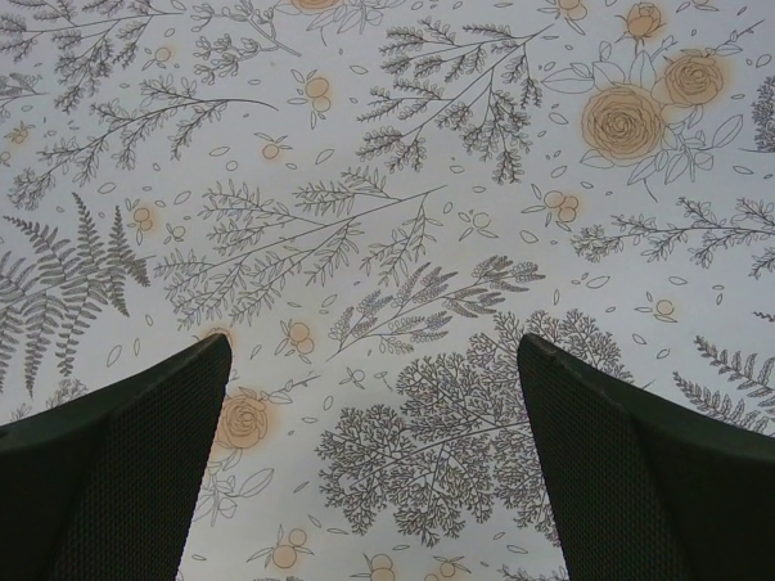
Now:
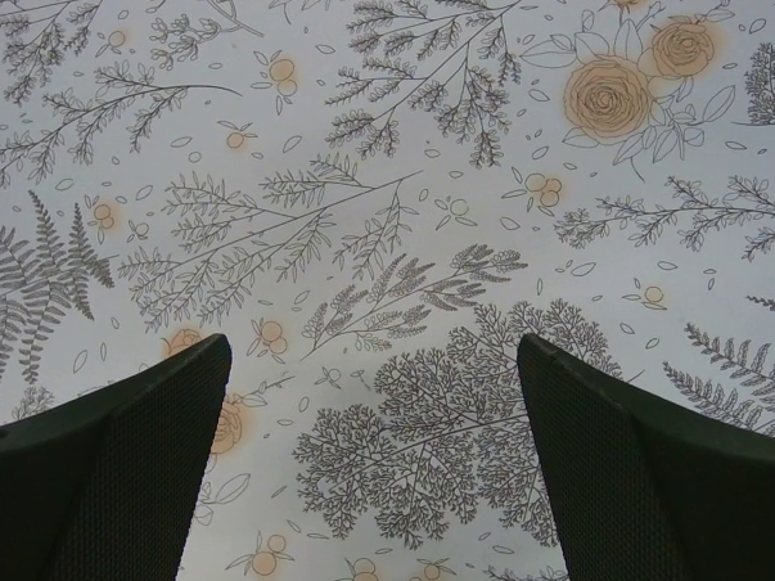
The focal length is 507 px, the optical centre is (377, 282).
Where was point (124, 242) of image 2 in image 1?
[161, 243]
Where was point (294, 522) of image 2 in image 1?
[315, 517]
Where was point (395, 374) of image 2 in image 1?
[416, 377]
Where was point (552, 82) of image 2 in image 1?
[570, 107]
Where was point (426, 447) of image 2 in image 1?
[444, 448]
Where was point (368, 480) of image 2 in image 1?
[388, 477]
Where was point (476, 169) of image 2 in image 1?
[498, 184]
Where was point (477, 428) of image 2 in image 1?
[494, 430]
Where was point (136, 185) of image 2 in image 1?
[175, 191]
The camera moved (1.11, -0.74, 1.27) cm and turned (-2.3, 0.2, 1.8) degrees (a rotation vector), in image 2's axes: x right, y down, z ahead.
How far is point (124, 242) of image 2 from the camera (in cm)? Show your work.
In image 1: (161, 243)
Lens distortion: small
Without the rotation = (161, 243) rotated by (2.3, -0.2, -1.8) degrees = (157, 229)
Parallax in x = 157 − 124 = 33 px
Pixels from centre = 157 − 377 = -220 px
Depth = (focal length × move right − pixels from centre × move ahead) / parallax = (507 × 1.11 − (-220) × 1.27) / 33 = (562.77 − (-279.4)) / 33 = 842.17 / 33 = 25.5 cm
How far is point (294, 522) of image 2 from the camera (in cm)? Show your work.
In image 1: (315, 517)
Lens distortion: small
Without the rotation = (315, 517) rotated by (2.3, -0.2, -1.8) degrees = (321, 495)
Parallax in x = 321 − 294 = 27 px
Pixels from centre = 321 − 377 = -56 px
Depth = (focal length × move right − pixels from centre × move ahead) / parallax = (507 × 1.11 − (-56) × 1.27) / 27 = (562.77 − (-71.12)) / 27 = 633.89 / 27 = 23.5 cm
